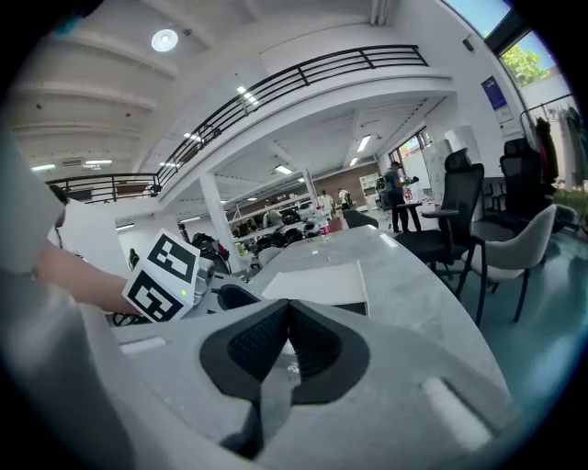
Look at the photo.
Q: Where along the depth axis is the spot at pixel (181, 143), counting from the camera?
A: about 2.81 meters
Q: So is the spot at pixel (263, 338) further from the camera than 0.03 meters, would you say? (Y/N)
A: Y
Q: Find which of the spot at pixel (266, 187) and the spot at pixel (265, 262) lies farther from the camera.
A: the spot at pixel (266, 187)
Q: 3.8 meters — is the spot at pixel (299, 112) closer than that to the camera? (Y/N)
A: Y
